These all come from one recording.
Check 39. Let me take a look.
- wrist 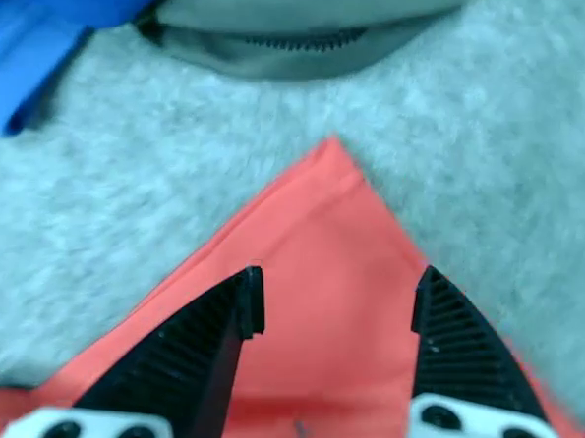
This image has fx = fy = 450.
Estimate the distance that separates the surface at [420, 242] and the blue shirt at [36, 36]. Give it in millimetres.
~147 millimeters
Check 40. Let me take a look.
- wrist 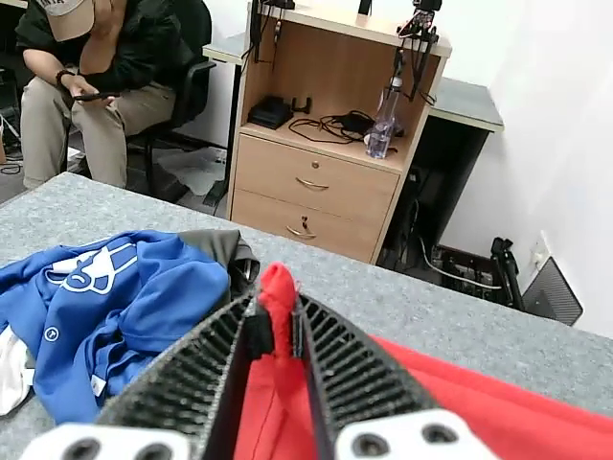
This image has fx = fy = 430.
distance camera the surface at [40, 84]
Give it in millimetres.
~1458 millimeters
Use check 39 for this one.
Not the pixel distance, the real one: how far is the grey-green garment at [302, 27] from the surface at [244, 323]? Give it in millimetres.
~83 millimeters
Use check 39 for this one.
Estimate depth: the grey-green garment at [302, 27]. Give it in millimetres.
~124 millimeters
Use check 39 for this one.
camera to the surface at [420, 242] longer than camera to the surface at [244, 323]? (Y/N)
Y
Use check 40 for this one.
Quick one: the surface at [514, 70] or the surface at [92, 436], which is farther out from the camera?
the surface at [514, 70]
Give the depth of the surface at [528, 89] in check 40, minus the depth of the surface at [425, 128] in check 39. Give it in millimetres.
1312 millimeters
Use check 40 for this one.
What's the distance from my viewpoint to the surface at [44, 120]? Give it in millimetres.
~1505 millimeters
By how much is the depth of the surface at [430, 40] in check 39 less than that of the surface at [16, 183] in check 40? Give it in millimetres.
1648 millimeters
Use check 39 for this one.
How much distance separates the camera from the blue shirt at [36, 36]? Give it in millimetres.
~132 millimeters
